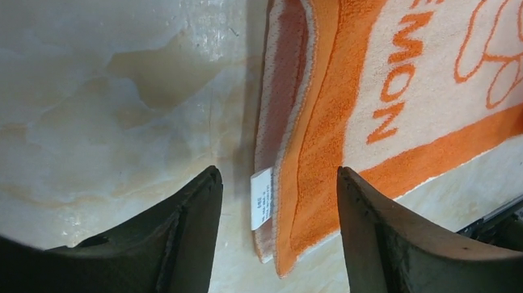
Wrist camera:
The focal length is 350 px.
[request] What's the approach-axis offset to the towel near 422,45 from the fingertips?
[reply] approximately 0.083 m
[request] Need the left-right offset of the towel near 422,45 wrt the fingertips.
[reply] 0.081 m right
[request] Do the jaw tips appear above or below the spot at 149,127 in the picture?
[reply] below
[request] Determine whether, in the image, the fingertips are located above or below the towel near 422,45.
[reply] below
